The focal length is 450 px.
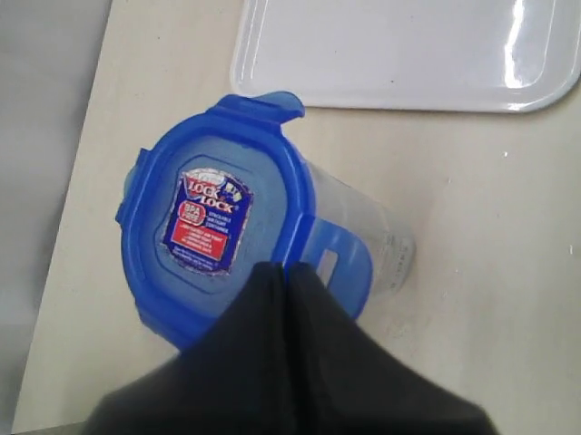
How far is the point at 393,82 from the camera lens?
31.4cm

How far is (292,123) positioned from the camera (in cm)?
35.2

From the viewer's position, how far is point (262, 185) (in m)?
0.140

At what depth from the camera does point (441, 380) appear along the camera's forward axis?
26.7cm

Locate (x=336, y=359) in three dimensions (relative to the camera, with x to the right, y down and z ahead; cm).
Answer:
(0.8, 2.6, 7.1)

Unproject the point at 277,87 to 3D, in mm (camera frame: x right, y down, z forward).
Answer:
(-9, -90, 364)

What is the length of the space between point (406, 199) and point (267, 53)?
175 mm

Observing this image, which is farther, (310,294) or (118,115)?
(118,115)

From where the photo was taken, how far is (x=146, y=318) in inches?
5.89

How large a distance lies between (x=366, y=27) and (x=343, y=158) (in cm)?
9.9

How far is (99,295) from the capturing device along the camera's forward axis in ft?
1.449

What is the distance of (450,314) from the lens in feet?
0.887

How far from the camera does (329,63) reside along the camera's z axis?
343 mm

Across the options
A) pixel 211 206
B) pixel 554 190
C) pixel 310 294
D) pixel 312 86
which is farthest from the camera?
pixel 312 86

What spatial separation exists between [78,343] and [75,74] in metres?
0.281

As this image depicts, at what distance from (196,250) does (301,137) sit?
0.212 metres
